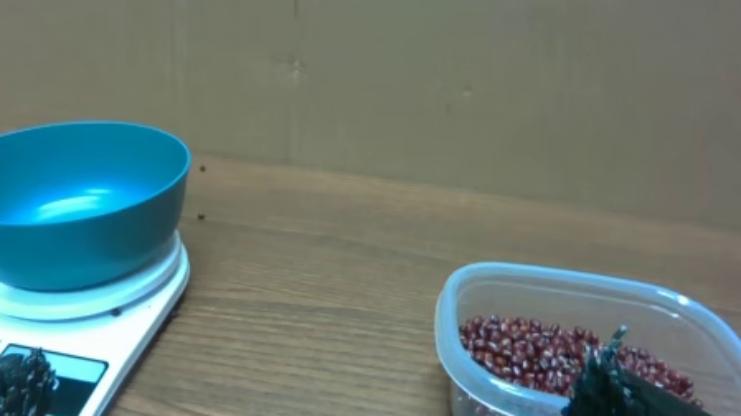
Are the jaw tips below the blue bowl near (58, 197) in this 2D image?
Yes.
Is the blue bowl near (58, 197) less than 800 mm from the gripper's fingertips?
Yes.
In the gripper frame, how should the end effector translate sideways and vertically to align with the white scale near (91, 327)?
143 mm to the left / 149 mm down.
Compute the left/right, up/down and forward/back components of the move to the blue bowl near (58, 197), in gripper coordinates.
213 mm to the left / 118 mm down / 321 mm forward.
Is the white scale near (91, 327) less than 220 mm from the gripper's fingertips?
No.
